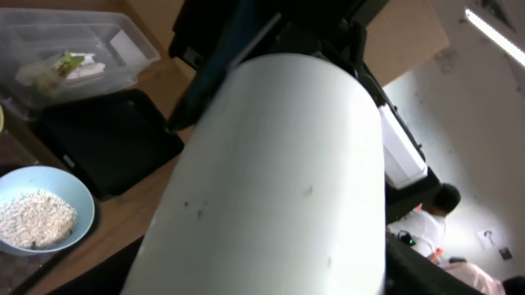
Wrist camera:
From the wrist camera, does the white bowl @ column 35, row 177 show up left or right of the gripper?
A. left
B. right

A

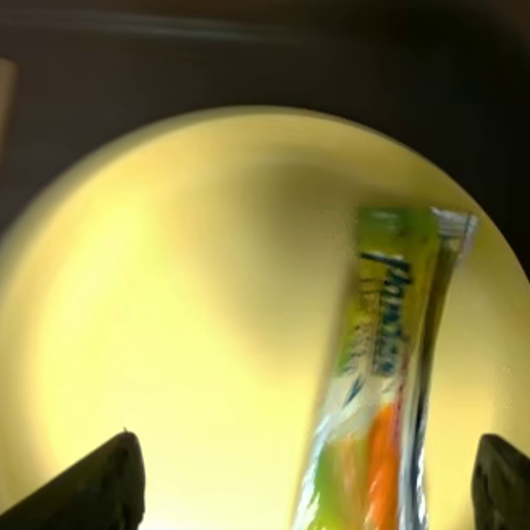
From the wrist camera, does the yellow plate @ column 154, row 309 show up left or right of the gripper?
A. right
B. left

B

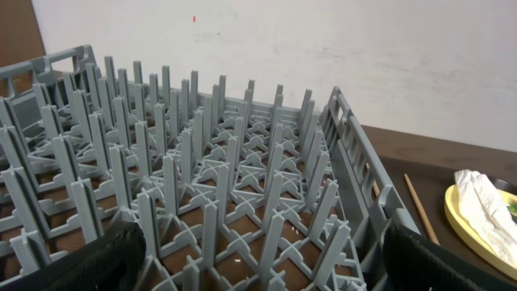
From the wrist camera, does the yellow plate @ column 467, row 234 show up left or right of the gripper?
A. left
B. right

B

